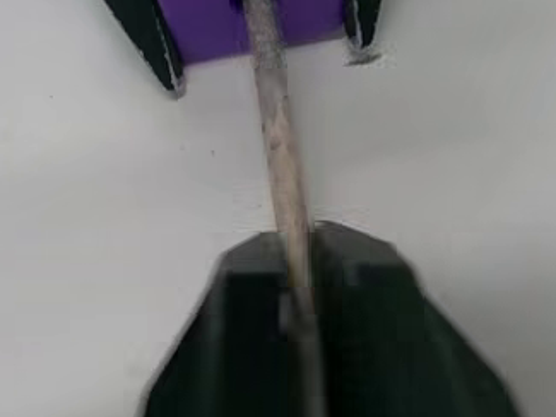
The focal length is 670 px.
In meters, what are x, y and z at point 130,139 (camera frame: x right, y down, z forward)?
(-0.024, -0.011, 0.109)

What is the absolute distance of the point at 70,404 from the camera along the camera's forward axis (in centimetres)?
9.6

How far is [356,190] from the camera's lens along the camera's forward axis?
0.346 feet

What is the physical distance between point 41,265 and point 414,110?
65mm

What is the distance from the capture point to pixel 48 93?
4.41 inches

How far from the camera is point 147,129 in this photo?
109 millimetres

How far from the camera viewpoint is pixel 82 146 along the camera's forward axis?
0.11 metres

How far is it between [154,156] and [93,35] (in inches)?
1.04

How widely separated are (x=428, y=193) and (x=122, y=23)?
0.06 metres

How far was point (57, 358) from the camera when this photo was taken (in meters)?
0.10

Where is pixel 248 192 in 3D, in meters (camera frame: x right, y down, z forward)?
(-0.005, -0.003, 0.105)

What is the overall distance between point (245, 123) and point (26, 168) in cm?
3.7

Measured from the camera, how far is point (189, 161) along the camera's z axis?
10.7cm

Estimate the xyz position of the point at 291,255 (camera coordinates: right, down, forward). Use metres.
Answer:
(0.002, 0.007, 0.102)

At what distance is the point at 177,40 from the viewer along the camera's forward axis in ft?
0.35

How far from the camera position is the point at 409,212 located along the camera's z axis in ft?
0.34

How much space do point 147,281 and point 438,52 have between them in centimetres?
6.1

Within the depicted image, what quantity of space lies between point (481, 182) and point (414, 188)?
0.035 ft
